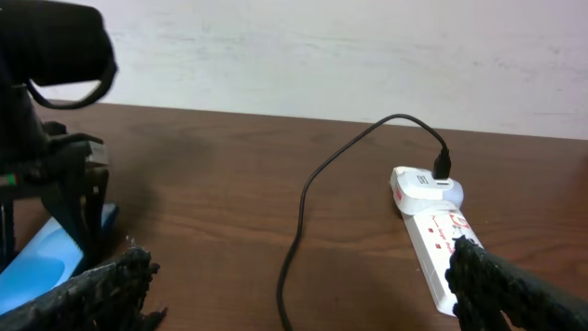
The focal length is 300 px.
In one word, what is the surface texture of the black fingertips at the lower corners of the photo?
Rough

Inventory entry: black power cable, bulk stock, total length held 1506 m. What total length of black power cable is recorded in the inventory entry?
1506 m

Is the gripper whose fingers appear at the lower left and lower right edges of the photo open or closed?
The gripper is open.

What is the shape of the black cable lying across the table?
The cable forms a long, curved line.

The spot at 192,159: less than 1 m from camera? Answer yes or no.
Yes.

